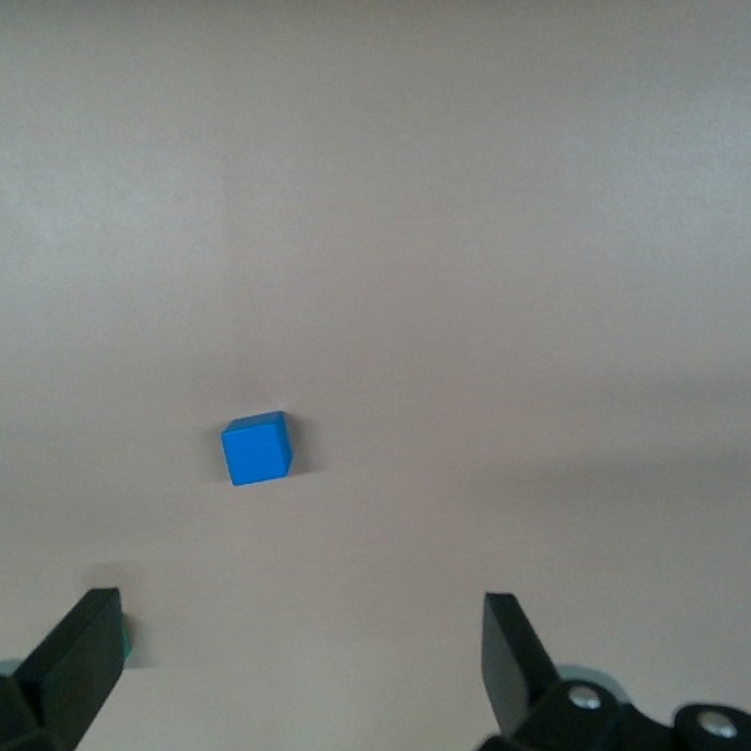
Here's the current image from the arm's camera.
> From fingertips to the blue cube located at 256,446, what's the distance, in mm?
369 millimetres
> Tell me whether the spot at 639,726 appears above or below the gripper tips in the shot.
below
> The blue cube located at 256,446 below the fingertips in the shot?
no
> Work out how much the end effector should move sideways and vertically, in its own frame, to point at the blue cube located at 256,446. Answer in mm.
left: 65 millimetres, then down: 35 millimetres
